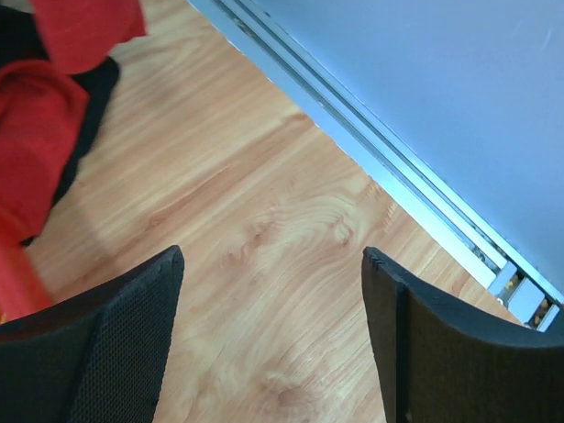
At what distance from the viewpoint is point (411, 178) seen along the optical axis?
13.70 inches

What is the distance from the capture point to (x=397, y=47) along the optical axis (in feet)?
1.067

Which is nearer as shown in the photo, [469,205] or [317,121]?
[317,121]

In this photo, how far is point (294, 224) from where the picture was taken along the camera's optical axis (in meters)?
0.285

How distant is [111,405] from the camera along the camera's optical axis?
3.58 inches

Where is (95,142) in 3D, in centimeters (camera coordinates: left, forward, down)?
(13.3, 28.3, -4.9)

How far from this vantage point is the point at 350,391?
0.820ft

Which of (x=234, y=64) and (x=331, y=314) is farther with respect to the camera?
(x=234, y=64)

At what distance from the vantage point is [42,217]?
24.8 centimetres

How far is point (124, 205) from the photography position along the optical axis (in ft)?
0.889

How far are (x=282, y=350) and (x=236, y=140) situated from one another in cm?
15.5

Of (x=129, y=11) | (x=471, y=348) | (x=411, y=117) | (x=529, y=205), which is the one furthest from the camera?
(x=411, y=117)

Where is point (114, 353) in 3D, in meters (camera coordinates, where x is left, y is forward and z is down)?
(0.039, 0.092, 0.033)

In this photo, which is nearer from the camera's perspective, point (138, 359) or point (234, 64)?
point (138, 359)

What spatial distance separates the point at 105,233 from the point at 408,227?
0.216 metres

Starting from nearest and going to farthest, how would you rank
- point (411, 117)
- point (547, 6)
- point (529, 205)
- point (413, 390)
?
point (413, 390)
point (547, 6)
point (529, 205)
point (411, 117)

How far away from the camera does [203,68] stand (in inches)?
12.65

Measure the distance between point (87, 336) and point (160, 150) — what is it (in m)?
0.226

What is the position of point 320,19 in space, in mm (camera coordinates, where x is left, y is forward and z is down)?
(-37, 368, -181)

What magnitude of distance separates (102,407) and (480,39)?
0.997 ft

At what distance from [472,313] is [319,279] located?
0.189 metres

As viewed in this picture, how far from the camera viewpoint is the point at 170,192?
279 mm

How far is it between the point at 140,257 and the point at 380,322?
7.29 inches
